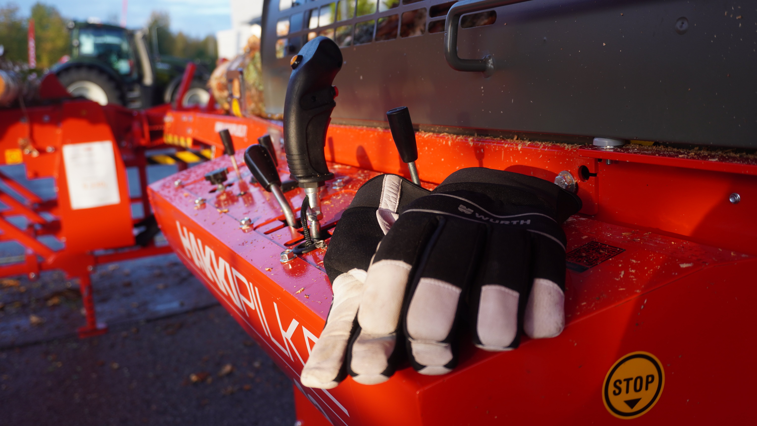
Query: The work glove at pixel x=443, y=276 width? Measure in cm.
Result: approx. 12.8 centimeters
Query: How much distance separates the camera from the yellow circular sticker at pixel x=633, y=385? Measure in cm.
Result: approx. 45.5 centimeters
Query: Depth to the work glove at pixel x=443, y=276, please. Measure in cm.
Result: approx. 39.6 centimeters
Query: Check whether the width of the yellow circular sticker at pixel x=633, y=385 is under 10 centimeters.
Result: yes
